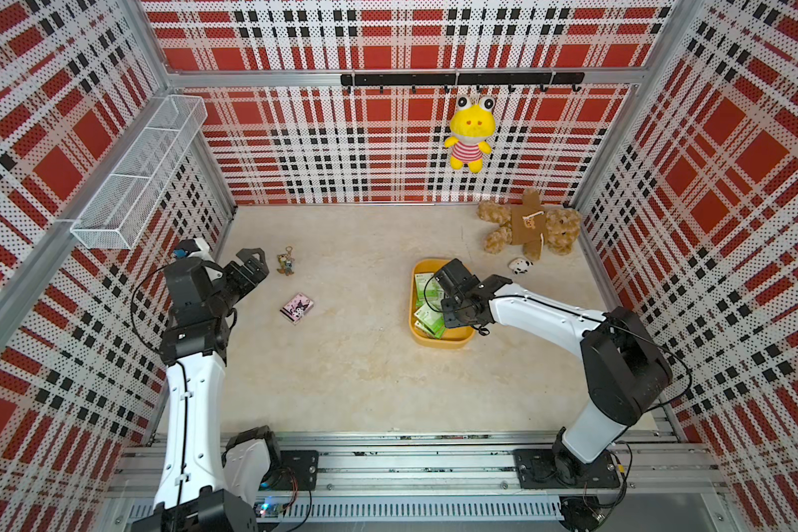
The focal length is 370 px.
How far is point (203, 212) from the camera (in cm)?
112.7
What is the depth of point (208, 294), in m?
0.583
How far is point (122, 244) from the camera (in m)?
0.640
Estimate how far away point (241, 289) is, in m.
0.681
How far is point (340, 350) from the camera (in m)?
0.919
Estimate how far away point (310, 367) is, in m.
0.896
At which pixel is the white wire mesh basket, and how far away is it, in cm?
(115, 214), 70.4 cm
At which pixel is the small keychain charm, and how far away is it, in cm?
(286, 266), 107.0 cm
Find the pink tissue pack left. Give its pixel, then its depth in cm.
(299, 305), 97.1 cm
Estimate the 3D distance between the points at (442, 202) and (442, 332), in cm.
51.8
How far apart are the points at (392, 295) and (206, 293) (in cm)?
53.6
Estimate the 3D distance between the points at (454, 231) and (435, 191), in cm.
17.7
